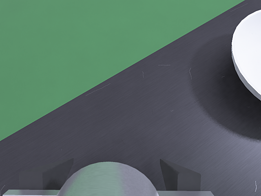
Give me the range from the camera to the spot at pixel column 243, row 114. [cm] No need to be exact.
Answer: 20 centimeters.
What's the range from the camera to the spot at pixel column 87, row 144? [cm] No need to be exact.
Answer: 19 centimeters.
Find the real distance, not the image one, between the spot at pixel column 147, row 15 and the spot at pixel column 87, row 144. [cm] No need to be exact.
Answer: 20 centimeters.
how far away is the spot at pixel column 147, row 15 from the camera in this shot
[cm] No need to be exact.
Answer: 27 centimeters.
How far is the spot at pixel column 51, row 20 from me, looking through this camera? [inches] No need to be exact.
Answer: 11 inches.
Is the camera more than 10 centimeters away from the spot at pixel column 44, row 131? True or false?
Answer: True.
